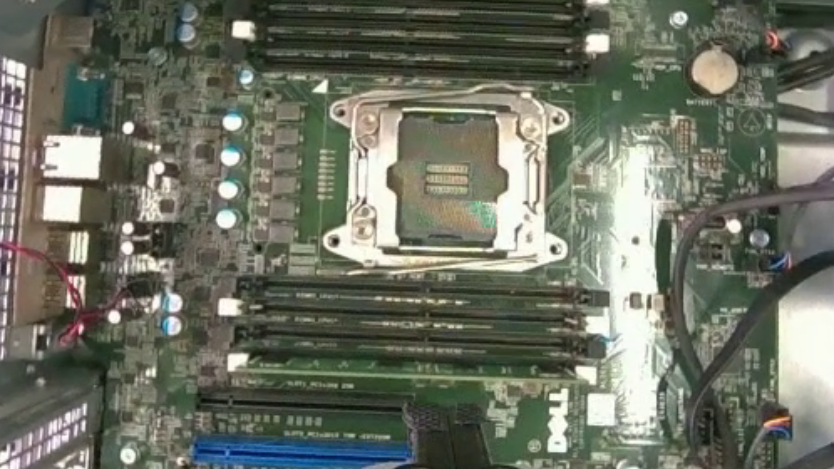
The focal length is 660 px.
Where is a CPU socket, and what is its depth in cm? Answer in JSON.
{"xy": [446, 164], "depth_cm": 28.3}
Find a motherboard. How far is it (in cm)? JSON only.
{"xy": [399, 190], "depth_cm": 28.3}
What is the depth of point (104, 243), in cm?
28.4
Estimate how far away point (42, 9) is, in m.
0.24
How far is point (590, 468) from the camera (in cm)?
27.5
